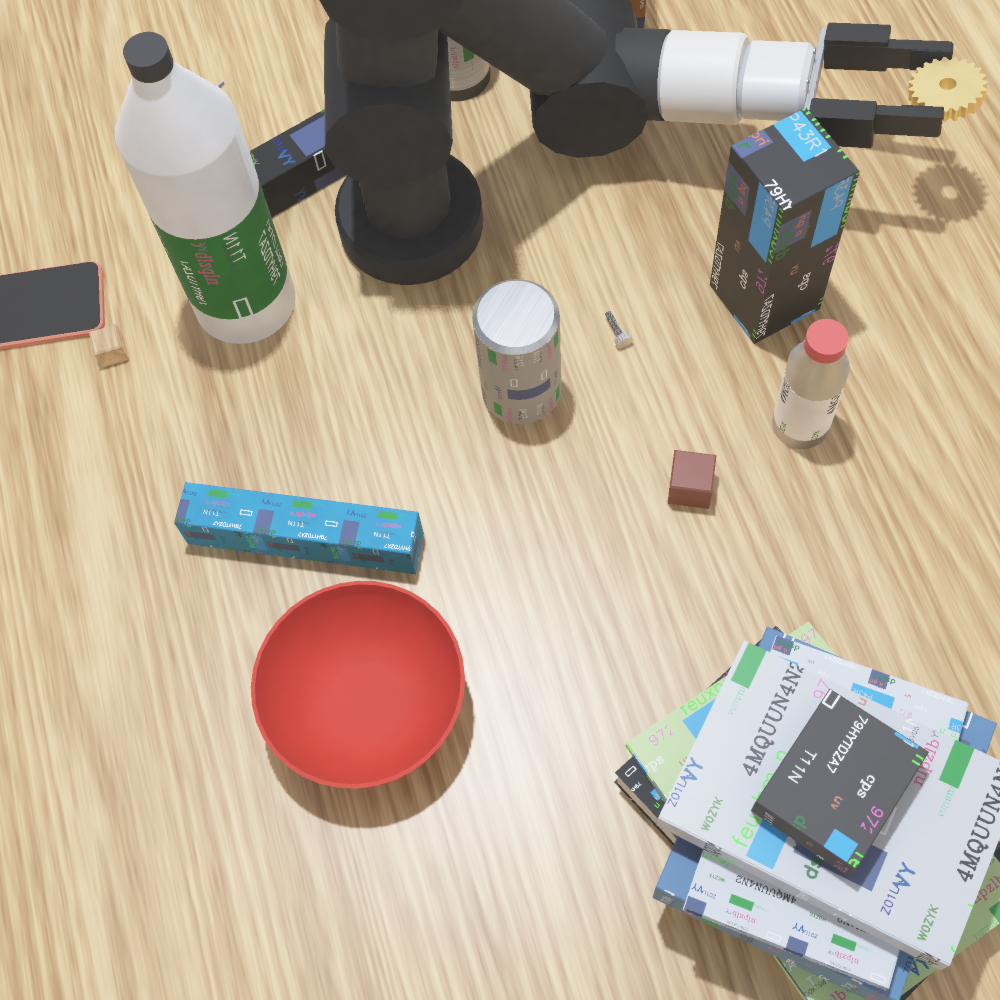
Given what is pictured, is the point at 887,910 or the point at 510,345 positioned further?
the point at 510,345

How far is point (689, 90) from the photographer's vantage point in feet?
3.791

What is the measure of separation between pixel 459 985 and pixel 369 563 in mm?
321

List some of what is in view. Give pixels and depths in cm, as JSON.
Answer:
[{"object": "can", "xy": [518, 350], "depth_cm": 106.0}, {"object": "book", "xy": [908, 854], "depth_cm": 89.6}]

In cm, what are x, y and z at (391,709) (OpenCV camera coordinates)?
(-8.2, 15.8, 107.2)

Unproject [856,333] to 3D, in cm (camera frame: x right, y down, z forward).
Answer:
(29.7, -13.9, 118.9)

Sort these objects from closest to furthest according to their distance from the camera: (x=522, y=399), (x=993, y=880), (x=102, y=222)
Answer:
1. (x=993, y=880)
2. (x=522, y=399)
3. (x=102, y=222)

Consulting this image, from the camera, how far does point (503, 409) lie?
114.8cm

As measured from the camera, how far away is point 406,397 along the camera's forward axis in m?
1.185

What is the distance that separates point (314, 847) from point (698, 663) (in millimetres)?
316

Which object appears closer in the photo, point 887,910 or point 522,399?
point 887,910

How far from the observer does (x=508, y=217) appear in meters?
1.254

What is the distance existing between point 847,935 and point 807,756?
0.117 m

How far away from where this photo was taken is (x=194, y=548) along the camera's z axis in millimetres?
1139

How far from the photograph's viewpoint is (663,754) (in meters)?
1.012

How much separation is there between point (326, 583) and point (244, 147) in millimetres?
337

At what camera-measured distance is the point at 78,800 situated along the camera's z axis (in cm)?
106.0

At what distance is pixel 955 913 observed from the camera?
2.887 ft
